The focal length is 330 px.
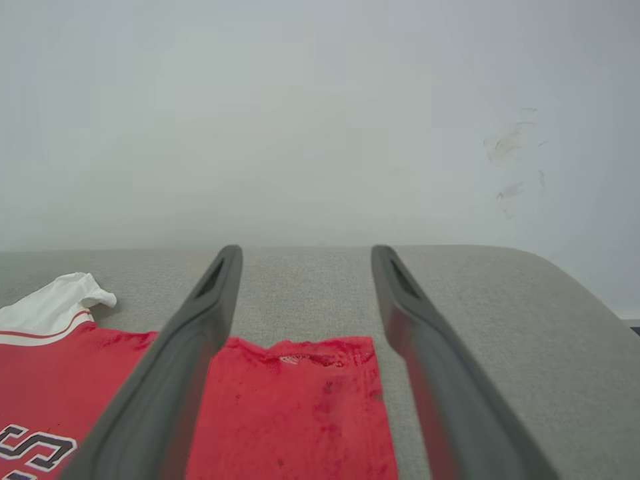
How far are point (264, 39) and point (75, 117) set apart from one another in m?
0.386

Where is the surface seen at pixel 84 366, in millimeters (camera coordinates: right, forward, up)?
(-211, 276, -113)

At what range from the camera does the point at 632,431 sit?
23.2 centimetres

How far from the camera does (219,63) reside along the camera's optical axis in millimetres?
531

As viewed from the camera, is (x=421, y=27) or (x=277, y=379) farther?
(x=421, y=27)

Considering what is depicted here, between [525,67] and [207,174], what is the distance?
568mm

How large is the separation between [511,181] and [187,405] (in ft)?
2.199

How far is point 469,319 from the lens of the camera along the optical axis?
33.1cm

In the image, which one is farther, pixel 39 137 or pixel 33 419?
pixel 39 137

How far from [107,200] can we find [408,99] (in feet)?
2.019

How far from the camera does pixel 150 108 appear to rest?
56.6cm

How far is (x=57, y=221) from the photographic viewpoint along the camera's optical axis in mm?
678

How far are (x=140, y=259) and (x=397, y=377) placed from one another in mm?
393

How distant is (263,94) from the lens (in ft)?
1.805

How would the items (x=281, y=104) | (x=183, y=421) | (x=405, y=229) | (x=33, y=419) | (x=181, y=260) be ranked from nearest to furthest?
(x=183, y=421), (x=33, y=419), (x=181, y=260), (x=281, y=104), (x=405, y=229)

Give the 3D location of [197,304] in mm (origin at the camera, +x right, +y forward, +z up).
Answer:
(-30, 78, -16)

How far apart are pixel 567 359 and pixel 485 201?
15.27 inches

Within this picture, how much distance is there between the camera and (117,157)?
60.8 cm

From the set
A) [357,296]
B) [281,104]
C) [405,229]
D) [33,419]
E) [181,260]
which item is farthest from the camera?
[405,229]

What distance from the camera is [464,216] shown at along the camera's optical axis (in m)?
0.635

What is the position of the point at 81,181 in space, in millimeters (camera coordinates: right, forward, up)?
(-491, 633, 120)

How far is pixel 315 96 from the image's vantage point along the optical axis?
0.550 m

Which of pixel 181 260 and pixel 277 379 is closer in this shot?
pixel 277 379
